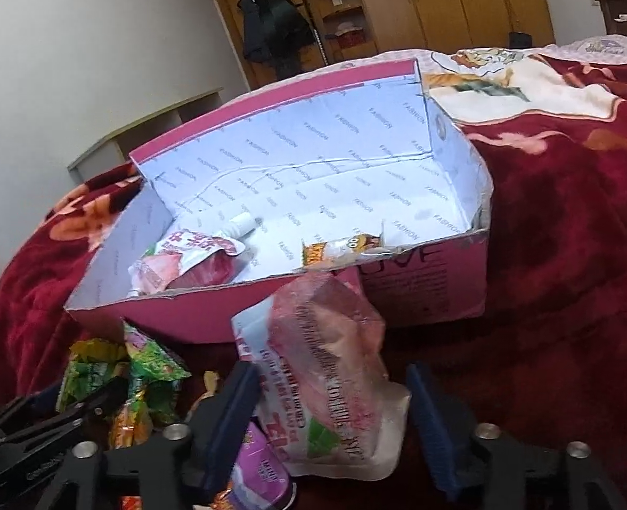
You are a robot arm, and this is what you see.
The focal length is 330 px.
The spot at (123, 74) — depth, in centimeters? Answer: 165.5
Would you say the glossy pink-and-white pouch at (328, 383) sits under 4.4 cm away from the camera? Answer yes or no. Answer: No
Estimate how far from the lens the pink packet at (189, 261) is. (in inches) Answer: 7.7
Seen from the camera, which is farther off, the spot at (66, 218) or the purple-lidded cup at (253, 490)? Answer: spot at (66, 218)
